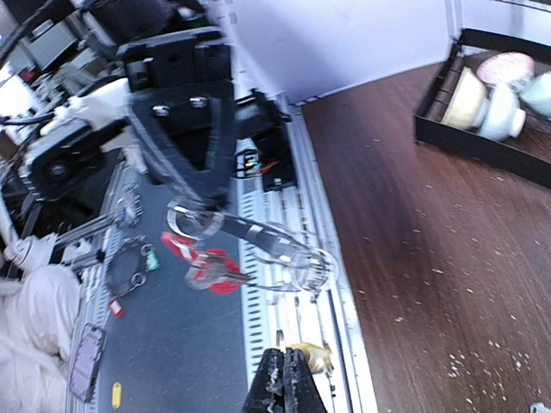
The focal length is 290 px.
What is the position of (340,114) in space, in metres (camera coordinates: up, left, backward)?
(0.190, -0.129, -0.592)

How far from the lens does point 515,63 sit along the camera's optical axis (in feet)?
1.247

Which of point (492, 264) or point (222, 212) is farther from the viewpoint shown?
point (492, 264)

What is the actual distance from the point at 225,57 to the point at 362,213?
13.52 inches

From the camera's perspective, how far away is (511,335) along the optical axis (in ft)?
0.838

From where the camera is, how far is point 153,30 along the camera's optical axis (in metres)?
0.183

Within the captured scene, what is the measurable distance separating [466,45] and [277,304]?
0.728 metres

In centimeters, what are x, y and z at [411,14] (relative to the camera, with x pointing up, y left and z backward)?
(45.6, -31.8, -55.1)

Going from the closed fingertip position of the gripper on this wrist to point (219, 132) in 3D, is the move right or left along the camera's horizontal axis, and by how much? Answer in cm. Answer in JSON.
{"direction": "left", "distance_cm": 3.2}

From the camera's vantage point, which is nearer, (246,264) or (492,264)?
(492,264)

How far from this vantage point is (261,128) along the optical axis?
1.600 ft

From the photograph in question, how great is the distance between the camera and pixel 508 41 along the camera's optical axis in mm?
465

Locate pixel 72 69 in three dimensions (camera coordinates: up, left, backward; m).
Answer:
(0.561, 0.862, -0.919)

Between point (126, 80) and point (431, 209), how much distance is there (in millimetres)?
413

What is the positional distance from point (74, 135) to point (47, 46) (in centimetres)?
541.0

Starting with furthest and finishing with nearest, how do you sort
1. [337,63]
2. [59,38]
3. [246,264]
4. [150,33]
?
1. [59,38]
2. [337,63]
3. [246,264]
4. [150,33]

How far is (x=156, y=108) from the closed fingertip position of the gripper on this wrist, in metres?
0.138

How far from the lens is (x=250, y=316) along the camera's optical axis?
0.406 meters

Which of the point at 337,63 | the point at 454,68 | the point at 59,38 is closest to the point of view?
the point at 454,68

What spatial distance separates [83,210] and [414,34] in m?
2.458

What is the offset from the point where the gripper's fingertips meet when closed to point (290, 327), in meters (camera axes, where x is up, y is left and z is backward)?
(-0.114, -0.013, -0.285)

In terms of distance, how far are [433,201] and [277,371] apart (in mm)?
404

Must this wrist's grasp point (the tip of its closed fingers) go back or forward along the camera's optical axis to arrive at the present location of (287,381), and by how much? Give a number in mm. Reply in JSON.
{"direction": "back", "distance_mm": 22}

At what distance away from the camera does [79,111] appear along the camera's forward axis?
0.480 feet

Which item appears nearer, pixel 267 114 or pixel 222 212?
pixel 222 212

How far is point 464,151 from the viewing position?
1.308ft

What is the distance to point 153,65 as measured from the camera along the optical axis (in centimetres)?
14.5
